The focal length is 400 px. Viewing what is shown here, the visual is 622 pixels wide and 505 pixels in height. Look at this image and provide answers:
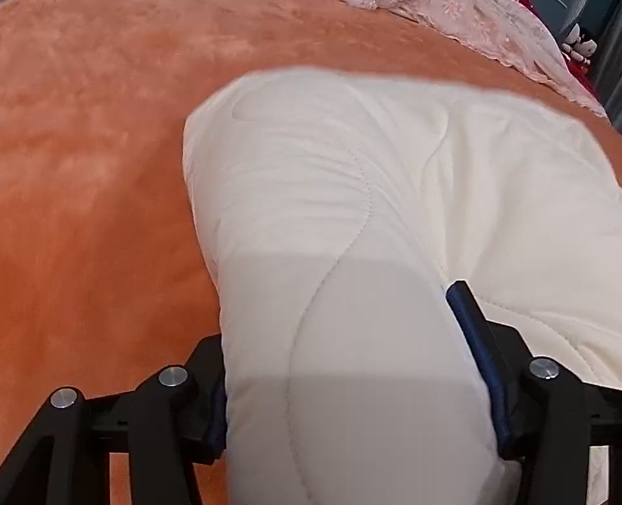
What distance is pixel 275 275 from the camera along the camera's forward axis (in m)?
0.104

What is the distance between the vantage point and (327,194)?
118 mm

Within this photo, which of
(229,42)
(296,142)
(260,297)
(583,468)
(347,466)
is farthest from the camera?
(229,42)

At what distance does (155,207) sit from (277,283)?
15.6 cm

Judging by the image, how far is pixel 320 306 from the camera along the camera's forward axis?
0.311 ft

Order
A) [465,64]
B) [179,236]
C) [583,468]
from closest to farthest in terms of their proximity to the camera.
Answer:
[583,468], [179,236], [465,64]

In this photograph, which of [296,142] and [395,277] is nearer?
[395,277]

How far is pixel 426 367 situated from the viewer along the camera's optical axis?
3.32 inches

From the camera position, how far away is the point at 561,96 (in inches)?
42.61

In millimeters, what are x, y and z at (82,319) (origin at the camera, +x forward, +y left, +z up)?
(165, 109, -36)

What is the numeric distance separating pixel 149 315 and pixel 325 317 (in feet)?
0.405

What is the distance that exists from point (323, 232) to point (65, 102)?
0.274m

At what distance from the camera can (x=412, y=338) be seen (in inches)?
3.53

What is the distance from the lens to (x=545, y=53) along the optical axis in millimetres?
1086

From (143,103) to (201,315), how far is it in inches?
7.90

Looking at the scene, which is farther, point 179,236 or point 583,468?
point 179,236

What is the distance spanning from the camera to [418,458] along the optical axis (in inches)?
2.82

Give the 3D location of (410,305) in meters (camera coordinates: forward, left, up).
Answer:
(0.096, -0.024, -0.014)

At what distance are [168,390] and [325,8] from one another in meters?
0.865

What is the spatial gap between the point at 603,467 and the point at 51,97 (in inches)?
15.29

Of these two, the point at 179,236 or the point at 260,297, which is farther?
the point at 179,236

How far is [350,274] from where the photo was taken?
0.100 metres

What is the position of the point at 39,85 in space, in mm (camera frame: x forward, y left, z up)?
(259, 240, 129)
